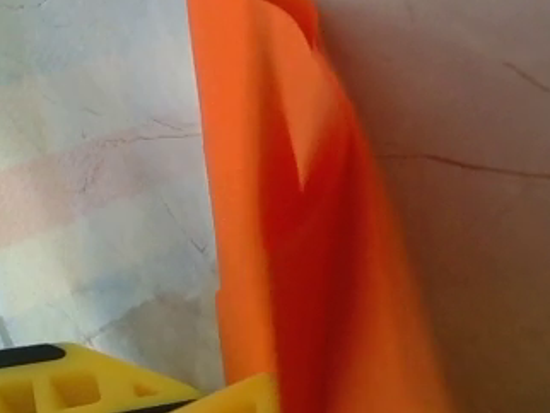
**How far does the camera sit from the surface at 472,55?**
roughly 65 mm

**Which sits in front relative to the camera, the surface at 57,314 or the paper at 280,188?**
the paper at 280,188

**Is the surface at 96,197 located more distant from the camera compared to the surface at 453,292?**
yes

**Work out how far the surface at 436,342 is from the camera's viewpoint.**
roughly 85 mm

**From the camera, how far is the surface at 70,355?**
roughly 158 mm

**Estimate the distance from the camera to the surface at 462,40.**
roughly 65 mm

